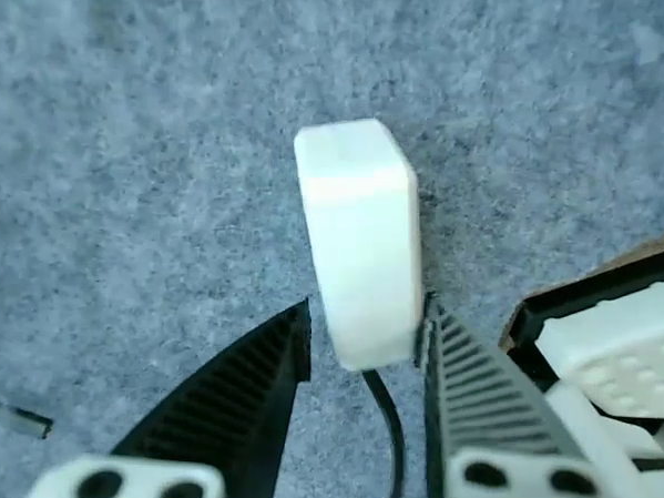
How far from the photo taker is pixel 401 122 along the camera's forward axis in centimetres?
11.1

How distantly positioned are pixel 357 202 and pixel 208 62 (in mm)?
42

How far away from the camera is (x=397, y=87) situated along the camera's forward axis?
107mm

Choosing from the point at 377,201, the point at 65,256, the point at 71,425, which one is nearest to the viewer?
the point at 377,201

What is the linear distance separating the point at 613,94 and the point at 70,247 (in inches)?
5.10

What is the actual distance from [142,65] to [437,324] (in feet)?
0.268

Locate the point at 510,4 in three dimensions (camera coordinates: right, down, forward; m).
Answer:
(0.036, -0.049, 0.101)

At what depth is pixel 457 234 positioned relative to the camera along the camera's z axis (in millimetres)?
126

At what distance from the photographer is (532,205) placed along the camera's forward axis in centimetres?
12.4

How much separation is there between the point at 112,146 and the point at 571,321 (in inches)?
4.87

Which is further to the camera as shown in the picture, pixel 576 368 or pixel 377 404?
pixel 377 404

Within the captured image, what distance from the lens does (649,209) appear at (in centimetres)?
12.7

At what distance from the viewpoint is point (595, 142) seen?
11.7 cm

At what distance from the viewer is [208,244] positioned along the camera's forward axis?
12.2 cm

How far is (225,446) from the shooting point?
87 millimetres

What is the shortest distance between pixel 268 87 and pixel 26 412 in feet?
0.377

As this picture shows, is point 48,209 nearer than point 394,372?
Yes

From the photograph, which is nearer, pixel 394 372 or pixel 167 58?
pixel 167 58

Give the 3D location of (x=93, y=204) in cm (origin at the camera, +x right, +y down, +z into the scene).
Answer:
(-5.4, -1.0, 11.5)

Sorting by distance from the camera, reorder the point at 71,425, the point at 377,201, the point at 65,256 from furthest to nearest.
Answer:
the point at 71,425 → the point at 65,256 → the point at 377,201

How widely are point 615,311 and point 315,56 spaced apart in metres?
0.103

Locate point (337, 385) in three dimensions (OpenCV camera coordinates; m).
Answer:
(0.002, 0.041, 0.149)

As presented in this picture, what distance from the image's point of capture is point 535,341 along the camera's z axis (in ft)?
0.468
